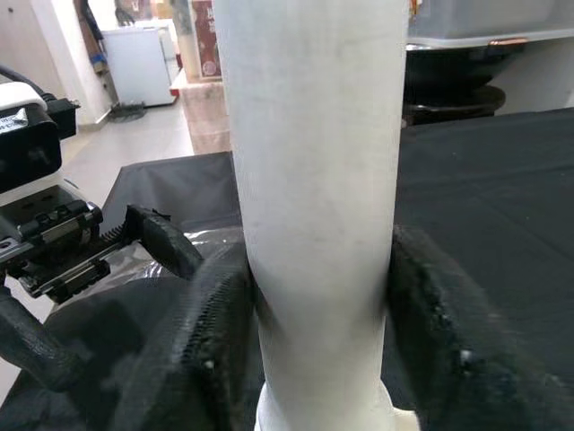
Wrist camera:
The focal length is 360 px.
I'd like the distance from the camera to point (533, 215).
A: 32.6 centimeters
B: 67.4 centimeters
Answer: A
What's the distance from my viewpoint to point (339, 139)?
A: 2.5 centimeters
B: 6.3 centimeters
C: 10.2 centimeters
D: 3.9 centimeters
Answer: B
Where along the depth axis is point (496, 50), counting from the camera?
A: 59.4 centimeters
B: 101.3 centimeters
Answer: A
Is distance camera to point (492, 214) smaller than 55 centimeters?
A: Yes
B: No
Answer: A
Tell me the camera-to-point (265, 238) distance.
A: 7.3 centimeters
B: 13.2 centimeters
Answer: A
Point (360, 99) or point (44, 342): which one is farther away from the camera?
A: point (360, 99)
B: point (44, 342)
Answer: B
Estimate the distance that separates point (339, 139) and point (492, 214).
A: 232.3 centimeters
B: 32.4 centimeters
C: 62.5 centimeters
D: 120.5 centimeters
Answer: B
